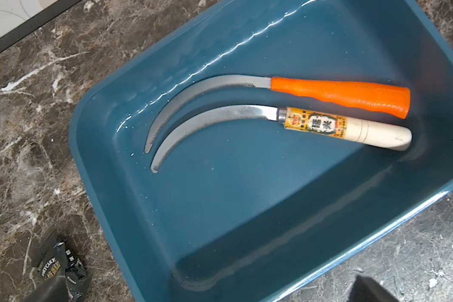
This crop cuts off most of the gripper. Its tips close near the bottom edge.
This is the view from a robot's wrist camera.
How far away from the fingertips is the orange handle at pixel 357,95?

~11.0 inches.

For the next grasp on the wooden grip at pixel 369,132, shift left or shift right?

Right.

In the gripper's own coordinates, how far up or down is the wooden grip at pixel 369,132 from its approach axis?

Down 1.9 inches.

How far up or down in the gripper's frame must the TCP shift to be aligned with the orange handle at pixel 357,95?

Down 0.8 inches.

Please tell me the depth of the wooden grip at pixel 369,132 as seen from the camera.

~11.7 inches.

